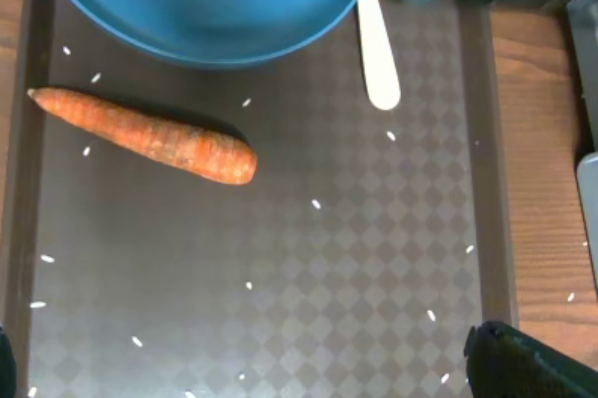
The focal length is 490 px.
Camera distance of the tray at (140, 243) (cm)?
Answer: Approximately 27.7 cm
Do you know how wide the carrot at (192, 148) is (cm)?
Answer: Approximately 2.1 cm
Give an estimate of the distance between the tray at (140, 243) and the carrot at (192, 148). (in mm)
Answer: Approximately 62 mm
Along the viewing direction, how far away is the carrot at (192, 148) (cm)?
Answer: Approximately 26.7 cm
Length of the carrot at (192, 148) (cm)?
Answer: Approximately 13.1 cm
